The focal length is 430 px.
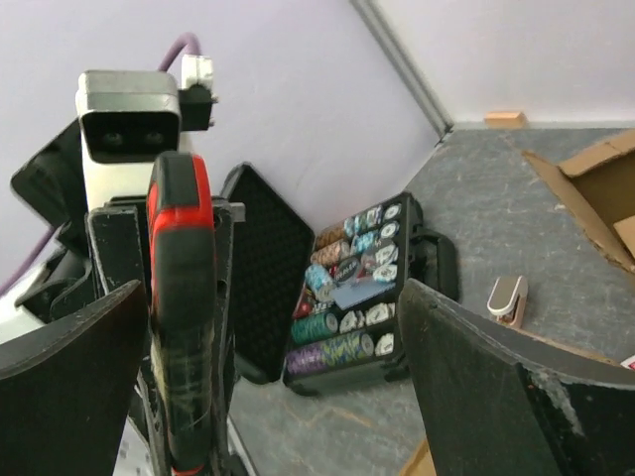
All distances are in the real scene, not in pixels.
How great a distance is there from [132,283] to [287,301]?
596 mm

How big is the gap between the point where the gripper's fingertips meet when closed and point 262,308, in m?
0.536

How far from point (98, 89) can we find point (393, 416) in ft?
1.664

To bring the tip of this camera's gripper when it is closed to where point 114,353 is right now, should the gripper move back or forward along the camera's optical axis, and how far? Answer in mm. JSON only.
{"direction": "back", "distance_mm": 38}

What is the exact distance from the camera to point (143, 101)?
17.6 cm

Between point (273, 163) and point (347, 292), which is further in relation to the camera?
point (273, 163)

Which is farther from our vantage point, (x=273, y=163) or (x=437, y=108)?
(x=437, y=108)

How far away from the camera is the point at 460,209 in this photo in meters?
0.726

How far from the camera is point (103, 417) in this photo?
0.104 meters

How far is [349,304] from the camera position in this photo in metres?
0.640

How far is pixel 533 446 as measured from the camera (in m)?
0.074

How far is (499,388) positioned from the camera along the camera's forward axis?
0.276 feet

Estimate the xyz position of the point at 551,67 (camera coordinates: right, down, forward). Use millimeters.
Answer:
(345, -253, 669)

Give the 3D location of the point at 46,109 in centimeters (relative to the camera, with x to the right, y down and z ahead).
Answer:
(-41.1, -19.5, 61.1)

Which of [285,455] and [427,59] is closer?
[285,455]

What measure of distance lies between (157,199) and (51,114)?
2.118ft

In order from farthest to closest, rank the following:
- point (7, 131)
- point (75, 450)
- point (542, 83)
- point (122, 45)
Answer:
point (542, 83) > point (122, 45) > point (7, 131) > point (75, 450)

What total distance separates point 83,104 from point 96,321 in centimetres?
11.3

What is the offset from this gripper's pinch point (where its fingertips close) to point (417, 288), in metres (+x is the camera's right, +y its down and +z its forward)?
(0.046, -0.002, -0.014)

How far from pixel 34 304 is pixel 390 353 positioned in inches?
15.67

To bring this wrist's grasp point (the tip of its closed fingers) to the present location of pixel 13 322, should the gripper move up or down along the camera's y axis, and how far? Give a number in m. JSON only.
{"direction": "down", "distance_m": 0.047}

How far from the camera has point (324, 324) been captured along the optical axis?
639mm

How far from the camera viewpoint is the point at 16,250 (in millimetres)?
635

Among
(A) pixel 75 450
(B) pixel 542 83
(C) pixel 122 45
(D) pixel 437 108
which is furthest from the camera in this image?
(D) pixel 437 108

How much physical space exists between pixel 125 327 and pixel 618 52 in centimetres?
69.2

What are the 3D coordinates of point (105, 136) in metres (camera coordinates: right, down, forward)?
(-0.096, -0.046, 0.185)

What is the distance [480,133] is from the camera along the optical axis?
831 mm
